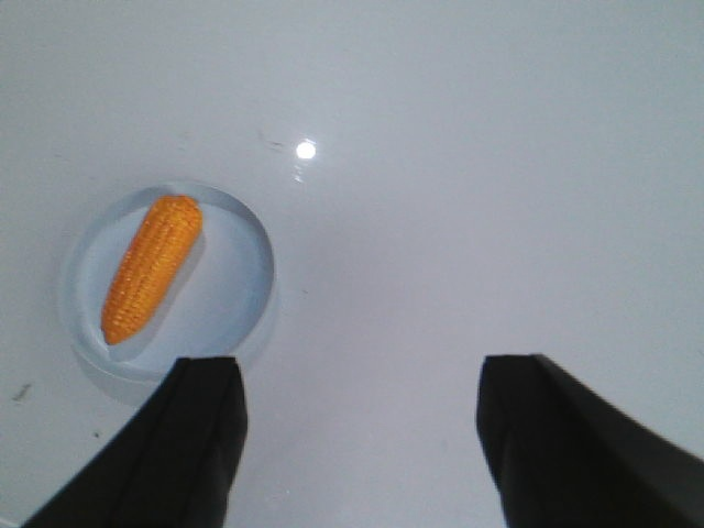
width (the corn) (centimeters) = 4
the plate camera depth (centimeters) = 48
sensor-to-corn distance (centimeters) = 46
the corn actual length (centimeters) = 14
